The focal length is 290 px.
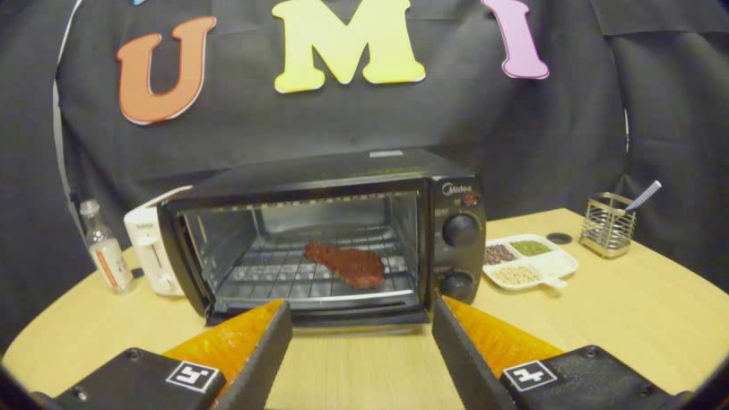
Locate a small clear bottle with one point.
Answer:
(104,247)

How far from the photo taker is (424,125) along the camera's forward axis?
632 mm

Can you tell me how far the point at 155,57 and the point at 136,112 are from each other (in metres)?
0.175

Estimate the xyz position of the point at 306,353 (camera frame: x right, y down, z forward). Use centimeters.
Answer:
(-6.3, 18.8, 27.1)

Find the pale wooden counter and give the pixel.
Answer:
(645, 313)

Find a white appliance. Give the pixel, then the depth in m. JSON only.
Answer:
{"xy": [150, 248], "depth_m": 0.331}

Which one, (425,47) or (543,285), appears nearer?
(543,285)

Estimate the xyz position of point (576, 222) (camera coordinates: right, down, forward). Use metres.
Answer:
(0.474, 0.054, 0.519)

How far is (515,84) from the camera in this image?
0.606 meters

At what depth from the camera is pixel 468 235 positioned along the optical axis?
25.0 cm

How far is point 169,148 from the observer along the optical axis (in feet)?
1.877

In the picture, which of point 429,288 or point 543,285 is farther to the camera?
point 543,285

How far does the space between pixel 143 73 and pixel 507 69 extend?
0.955 metres

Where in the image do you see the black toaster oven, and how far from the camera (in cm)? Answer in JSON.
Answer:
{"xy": [329, 235], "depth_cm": 48.3}

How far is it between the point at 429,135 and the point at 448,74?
188mm

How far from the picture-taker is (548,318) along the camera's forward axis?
10.82 inches

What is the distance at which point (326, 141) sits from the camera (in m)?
0.625

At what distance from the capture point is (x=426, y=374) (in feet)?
0.763

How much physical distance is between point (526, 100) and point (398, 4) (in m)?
0.442

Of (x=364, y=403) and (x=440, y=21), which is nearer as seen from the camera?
(x=364, y=403)

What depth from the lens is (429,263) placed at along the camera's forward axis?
0.270 m

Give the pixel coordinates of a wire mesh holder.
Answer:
[607, 225]
